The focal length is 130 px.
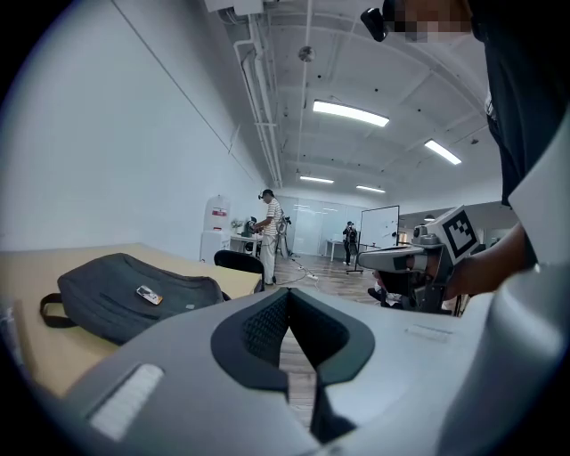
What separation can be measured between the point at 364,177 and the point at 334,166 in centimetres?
126.5

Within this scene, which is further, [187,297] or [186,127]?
[186,127]

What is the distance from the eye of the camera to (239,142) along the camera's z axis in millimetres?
2000

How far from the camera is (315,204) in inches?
174.38

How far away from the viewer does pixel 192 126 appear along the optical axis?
970 mm

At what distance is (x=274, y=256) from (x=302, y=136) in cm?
301.5

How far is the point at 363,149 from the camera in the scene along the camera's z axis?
306.7 cm

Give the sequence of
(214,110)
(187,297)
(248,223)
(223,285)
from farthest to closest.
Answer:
(248,223) > (214,110) > (223,285) > (187,297)

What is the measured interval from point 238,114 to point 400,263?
2561 millimetres

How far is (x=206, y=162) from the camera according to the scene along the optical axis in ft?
4.348

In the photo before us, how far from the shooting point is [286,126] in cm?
280.1

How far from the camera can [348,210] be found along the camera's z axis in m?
4.369

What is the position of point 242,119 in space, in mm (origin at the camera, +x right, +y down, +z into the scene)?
(-743, -1806, 1890)

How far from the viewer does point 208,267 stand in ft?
2.077

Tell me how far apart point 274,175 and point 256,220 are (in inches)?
56.97

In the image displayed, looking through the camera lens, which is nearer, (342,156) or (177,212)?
(177,212)

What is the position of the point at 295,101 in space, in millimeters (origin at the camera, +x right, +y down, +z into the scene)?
(174, -2428, 2089)
